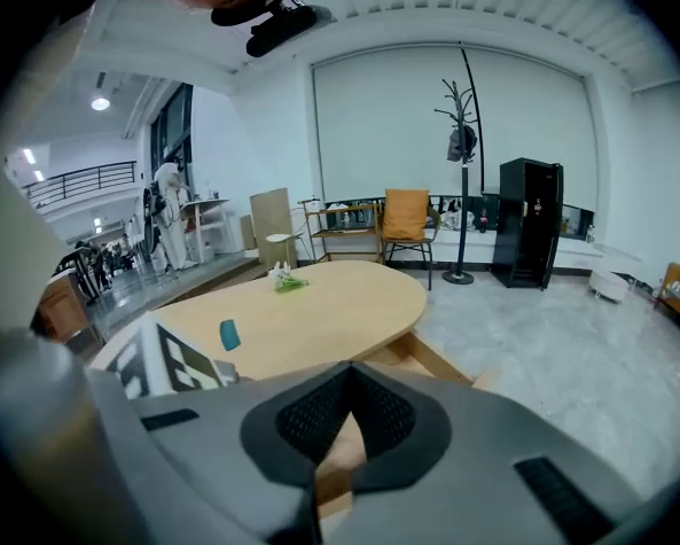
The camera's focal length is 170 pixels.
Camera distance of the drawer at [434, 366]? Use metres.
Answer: 0.301m
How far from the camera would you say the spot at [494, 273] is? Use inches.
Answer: 52.6in
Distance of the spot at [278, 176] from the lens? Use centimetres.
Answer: 191.3cm
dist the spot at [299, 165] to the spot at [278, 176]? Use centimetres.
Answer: 32.9cm
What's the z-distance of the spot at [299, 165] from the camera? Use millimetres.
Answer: 1776mm
